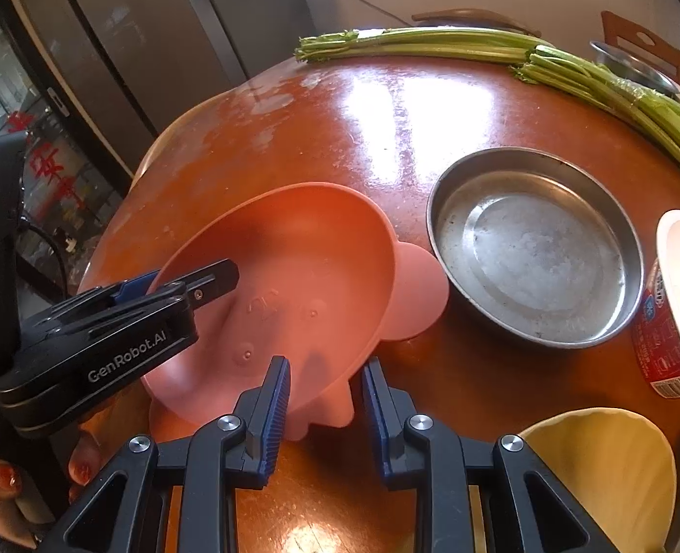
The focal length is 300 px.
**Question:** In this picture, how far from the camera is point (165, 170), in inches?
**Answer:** 12.6 in

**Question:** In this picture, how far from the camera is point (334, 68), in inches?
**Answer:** 15.0 in

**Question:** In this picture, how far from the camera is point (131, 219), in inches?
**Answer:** 10.9 in

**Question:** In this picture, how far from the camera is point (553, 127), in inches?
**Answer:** 8.3 in

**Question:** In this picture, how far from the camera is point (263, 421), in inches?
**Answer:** 3.0 in

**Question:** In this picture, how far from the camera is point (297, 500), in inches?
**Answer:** 4.3 in

